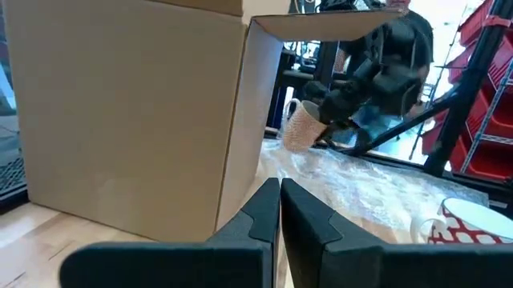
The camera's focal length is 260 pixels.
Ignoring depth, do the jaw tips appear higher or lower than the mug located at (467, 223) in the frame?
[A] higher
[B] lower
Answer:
A
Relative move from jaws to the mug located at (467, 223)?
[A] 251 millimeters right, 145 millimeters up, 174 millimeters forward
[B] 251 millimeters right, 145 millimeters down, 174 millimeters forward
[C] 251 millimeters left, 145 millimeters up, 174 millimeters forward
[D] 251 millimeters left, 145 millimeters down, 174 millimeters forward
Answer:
B
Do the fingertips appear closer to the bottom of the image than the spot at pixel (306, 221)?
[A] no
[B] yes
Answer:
A
